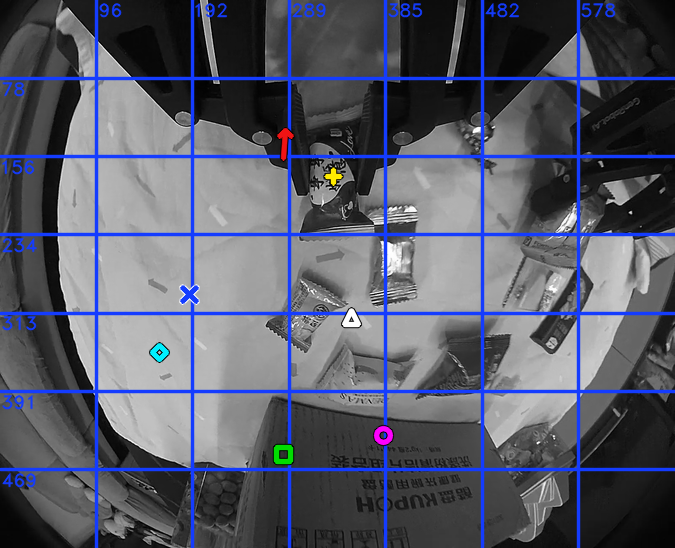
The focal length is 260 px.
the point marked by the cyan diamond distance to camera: 16.6 cm
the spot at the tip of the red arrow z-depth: 7.1 cm
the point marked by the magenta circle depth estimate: 17.6 cm
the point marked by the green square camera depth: 13.2 cm
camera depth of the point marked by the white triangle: 16.3 cm
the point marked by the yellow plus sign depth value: 10.1 cm
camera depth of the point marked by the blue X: 15.2 cm
